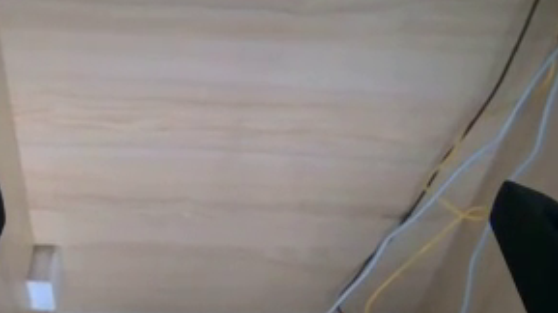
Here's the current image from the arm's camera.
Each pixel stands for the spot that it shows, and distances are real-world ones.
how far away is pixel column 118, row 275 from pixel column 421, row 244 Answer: 0.537 meters.
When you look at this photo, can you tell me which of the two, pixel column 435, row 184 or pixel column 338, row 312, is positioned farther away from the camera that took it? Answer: Pixel column 338, row 312.
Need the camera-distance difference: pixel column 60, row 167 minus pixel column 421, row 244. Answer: -0.213 meters.
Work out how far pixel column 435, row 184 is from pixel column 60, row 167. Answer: 0.588 meters.
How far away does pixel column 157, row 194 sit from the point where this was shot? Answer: 1.016 meters.
